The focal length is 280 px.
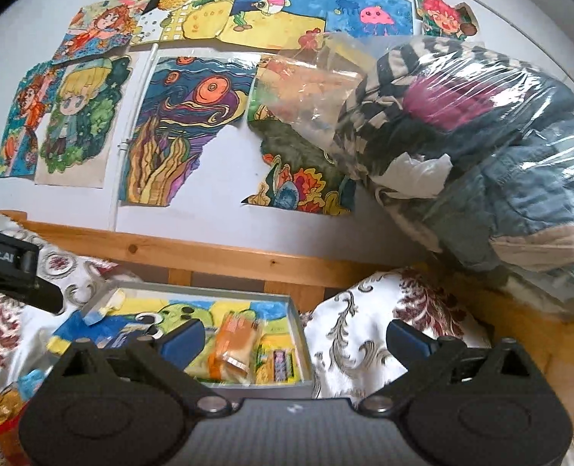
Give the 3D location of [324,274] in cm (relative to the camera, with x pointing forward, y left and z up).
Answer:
(54.4, -7.3, -8.0)

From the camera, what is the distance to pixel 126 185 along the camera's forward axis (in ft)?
1.851

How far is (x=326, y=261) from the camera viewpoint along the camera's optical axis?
54.5cm

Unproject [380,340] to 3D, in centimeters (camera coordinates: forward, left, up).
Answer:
(33.0, -12.0, -13.6)

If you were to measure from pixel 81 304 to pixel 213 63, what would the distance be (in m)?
0.580

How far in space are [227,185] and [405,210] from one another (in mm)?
365

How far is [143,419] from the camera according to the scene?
4.4cm

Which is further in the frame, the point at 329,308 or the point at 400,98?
the point at 329,308

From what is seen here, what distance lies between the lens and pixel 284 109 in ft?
1.761

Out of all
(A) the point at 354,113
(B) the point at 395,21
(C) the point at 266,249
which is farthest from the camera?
(B) the point at 395,21

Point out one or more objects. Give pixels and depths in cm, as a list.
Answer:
- tray (295, 322): 44.5 cm
- yellow-green packet (276, 364): 34.1 cm
- orange-wrapped bread (235, 347): 31.5 cm

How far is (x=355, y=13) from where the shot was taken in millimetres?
598

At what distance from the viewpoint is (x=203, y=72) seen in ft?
1.878

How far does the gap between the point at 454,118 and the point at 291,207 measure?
385 millimetres

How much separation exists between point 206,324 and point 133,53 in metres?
0.687

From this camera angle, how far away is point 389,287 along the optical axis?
42.4 centimetres

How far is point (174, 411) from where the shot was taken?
0.159 ft

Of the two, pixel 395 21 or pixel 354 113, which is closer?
pixel 354 113
